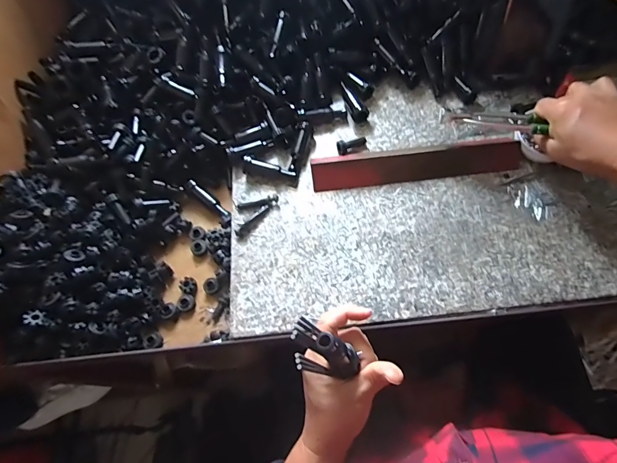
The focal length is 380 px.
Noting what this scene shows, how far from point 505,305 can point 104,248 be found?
1.471 ft

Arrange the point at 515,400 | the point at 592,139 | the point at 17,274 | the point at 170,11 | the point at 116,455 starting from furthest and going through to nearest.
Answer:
the point at 116,455 > the point at 170,11 > the point at 515,400 > the point at 17,274 > the point at 592,139

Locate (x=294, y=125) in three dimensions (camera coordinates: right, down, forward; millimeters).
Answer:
(-16, -138, 498)

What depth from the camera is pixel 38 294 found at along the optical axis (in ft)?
1.404

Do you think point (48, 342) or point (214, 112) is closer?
point (48, 342)

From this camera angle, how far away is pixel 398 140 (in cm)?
49.7

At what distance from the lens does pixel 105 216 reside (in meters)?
0.467

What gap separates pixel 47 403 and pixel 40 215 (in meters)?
0.787

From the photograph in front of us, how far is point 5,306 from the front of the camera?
1.392 feet

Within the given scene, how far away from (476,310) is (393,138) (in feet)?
0.803

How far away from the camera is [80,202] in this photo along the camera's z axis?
471 millimetres

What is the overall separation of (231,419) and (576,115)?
121.3 centimetres

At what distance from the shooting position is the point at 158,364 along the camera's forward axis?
76.0 cm

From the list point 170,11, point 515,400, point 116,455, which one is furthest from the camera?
point 116,455

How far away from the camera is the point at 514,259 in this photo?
0.414 m

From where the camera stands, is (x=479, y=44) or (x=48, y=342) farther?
(x=479, y=44)

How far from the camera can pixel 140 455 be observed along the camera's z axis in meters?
1.128

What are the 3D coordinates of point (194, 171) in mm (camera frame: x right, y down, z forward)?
(-144, -78, 507)

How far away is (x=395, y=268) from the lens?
424 millimetres

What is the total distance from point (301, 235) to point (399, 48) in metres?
0.300

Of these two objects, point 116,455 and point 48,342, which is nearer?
point 48,342

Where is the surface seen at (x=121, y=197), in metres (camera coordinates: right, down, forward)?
(-0.221, -0.040, 0.480)

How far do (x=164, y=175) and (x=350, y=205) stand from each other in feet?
0.785
